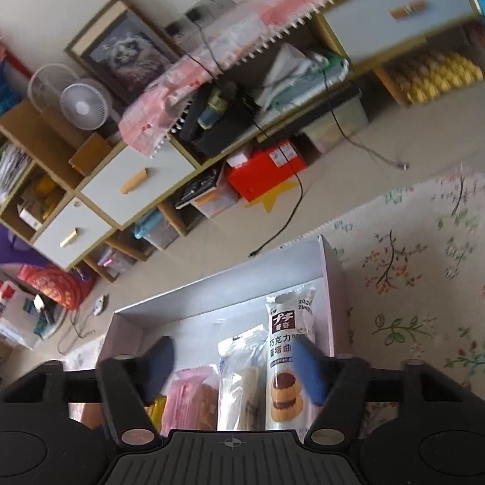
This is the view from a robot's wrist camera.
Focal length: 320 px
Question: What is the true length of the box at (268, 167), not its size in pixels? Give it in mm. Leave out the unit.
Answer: 220

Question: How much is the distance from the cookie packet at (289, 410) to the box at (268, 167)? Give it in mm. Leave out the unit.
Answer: 840

